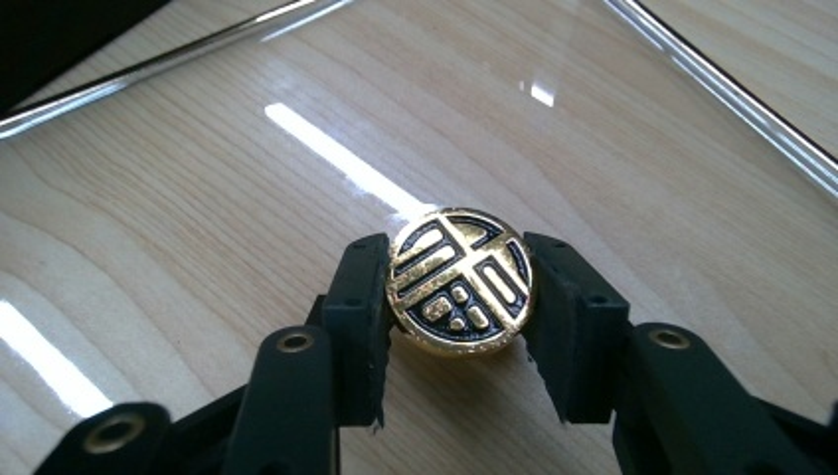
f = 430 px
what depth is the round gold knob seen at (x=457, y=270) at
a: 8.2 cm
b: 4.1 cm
a
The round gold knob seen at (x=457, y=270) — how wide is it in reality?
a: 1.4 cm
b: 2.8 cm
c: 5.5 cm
b
